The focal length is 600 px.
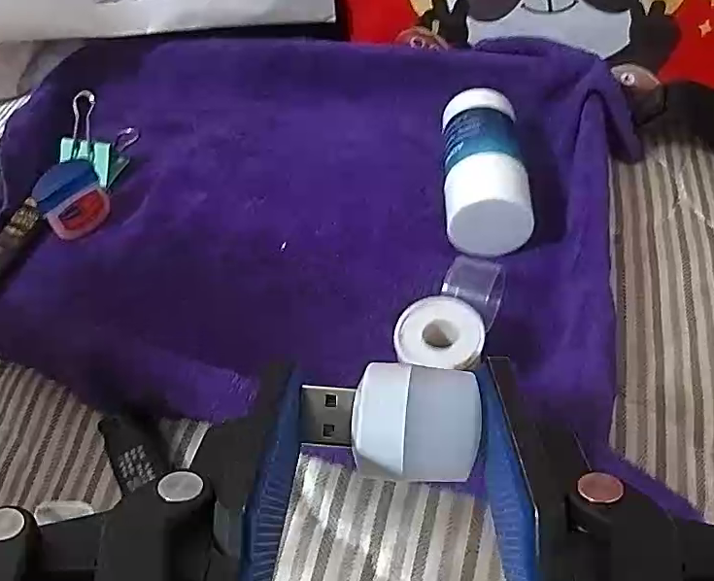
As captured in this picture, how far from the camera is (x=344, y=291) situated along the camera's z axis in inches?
9.86

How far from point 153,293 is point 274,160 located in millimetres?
96

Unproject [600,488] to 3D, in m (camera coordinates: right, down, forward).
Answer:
(0.034, 0.029, 0.077)

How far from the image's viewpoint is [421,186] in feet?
0.93

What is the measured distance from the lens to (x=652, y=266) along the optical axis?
0.24m

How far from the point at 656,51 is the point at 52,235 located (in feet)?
1.12

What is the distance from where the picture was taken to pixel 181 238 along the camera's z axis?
11.03 inches

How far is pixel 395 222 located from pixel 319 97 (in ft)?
0.34

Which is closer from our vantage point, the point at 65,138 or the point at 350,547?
the point at 350,547

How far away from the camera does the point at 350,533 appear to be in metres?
0.19

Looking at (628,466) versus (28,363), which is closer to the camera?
(628,466)

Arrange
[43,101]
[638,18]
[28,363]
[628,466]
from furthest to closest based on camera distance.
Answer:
[43,101] > [638,18] > [28,363] > [628,466]

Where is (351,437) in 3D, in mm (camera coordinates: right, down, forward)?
(-1, 29, 114)

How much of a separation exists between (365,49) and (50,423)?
0.25m

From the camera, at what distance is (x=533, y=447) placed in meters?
0.09

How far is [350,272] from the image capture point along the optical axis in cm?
25.6

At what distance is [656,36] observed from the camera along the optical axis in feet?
0.87
